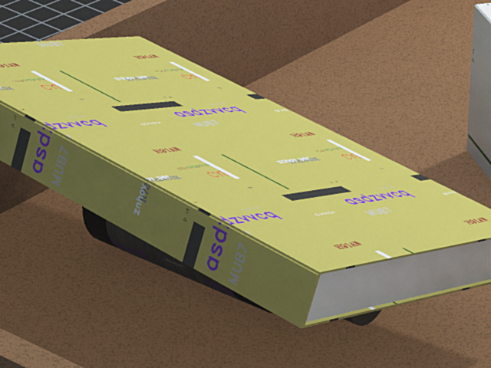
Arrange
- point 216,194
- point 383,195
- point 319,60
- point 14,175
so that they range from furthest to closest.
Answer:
point 319,60, point 14,175, point 383,195, point 216,194

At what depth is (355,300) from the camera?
862 millimetres

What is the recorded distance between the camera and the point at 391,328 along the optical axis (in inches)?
38.39

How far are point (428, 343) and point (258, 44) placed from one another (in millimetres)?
283

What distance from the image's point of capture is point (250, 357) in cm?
95.4

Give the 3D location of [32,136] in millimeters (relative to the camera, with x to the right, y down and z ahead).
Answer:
(-88, -20, 909)

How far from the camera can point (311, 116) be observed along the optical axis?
116.4cm

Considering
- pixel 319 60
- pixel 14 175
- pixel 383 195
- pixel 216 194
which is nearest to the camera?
pixel 216 194

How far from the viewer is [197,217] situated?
85.9cm

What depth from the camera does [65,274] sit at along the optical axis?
3.337ft

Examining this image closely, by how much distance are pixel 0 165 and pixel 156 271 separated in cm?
9.9

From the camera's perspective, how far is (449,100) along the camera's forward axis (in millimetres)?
1181

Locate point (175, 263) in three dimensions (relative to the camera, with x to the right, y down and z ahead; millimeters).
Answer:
(-32, 36, 993)

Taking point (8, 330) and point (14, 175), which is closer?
point (8, 330)

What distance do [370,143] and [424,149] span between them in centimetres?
2.8

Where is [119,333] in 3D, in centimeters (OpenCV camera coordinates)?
(-5.6, 6.6, 97.1)

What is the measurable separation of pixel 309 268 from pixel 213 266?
4.5 centimetres

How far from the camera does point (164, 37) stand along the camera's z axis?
1.127 m

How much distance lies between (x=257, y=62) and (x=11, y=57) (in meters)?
0.242

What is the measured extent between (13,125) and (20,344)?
0.401ft

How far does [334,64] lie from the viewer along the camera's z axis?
4.010ft

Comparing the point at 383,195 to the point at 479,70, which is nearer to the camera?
the point at 383,195

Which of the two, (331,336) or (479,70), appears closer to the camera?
(331,336)
